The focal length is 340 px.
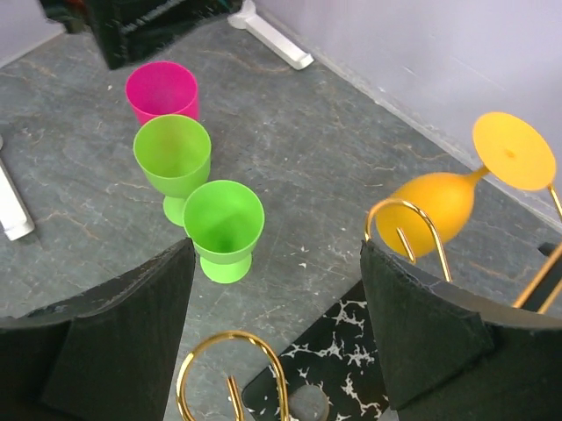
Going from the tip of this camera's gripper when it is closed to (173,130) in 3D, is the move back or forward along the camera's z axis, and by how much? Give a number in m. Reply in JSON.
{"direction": "forward", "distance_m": 0.263}

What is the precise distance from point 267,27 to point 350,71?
18.6 cm

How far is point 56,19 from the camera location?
0.158 m

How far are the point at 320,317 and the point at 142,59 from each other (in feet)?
1.285

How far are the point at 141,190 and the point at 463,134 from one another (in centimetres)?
55.1

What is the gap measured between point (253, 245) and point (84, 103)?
436 millimetres

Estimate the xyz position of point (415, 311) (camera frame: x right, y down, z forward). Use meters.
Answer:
(0.036, 0.026, 0.090)

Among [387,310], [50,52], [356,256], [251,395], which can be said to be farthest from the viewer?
[50,52]

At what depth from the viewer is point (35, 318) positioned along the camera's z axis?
6.7 centimetres

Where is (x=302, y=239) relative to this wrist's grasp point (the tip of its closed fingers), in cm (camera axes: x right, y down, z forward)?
(3.5, 2.6, 38.3)

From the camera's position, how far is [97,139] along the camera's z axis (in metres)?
0.552

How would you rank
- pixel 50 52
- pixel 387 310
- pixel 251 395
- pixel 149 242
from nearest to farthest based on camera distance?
pixel 387 310, pixel 251 395, pixel 149 242, pixel 50 52

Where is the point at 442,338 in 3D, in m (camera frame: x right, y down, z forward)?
(0.036, 0.028, 0.075)

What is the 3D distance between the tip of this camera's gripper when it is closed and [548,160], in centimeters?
26.5

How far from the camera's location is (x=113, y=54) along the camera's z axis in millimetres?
166

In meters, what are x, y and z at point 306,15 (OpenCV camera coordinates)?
(0.047, -0.368, 0.637)

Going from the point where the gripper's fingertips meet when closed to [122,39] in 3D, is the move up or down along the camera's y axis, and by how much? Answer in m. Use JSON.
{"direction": "up", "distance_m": 0.100}

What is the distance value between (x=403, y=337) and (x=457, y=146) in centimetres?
61.7

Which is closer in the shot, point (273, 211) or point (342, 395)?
point (342, 395)

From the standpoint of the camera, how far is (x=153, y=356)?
0.100 meters

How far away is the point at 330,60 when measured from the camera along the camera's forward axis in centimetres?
66.9

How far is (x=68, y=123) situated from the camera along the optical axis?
556 mm

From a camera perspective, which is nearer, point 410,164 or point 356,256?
point 356,256

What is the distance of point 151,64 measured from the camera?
41.8 centimetres

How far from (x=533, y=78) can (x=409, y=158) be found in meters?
0.209

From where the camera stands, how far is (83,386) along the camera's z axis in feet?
0.217

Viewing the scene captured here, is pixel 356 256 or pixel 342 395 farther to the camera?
pixel 356 256
